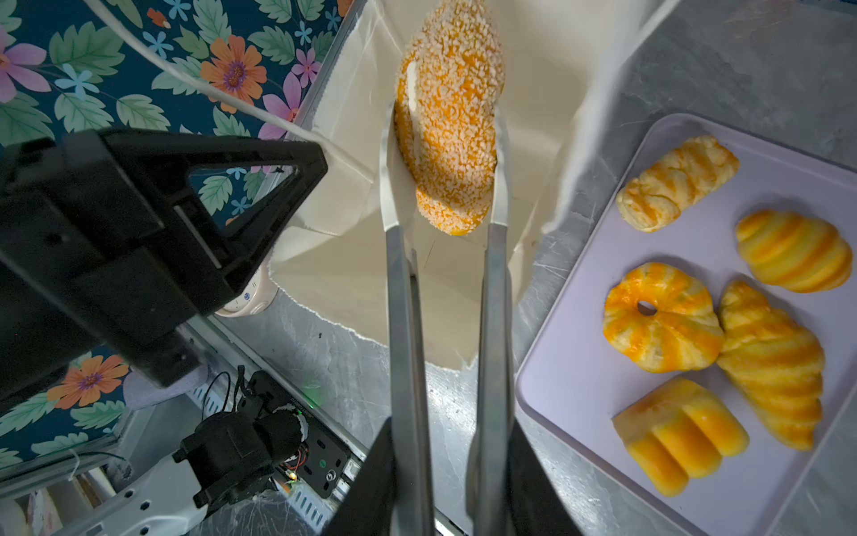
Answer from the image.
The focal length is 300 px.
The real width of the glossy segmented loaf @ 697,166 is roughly 0.055 m.
